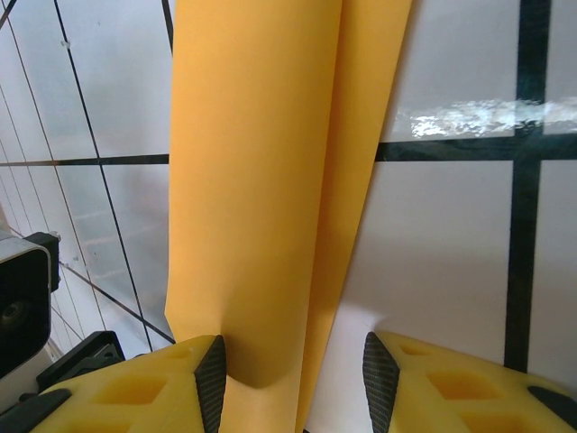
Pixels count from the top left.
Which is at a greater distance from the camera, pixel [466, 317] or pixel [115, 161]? Pixel [115, 161] is the farther one.
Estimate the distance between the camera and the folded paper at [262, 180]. Roughly 0.075 m from the viewpoint.
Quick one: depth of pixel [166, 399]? Around 0.061 m.
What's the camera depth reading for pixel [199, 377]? 0.075 m from the camera.
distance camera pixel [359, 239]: 0.086 m, roughly.
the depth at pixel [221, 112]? It's about 0.075 m away.
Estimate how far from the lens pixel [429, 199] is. I'd estimate 0.071 m.
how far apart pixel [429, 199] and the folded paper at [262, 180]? Looks like 0.034 m.
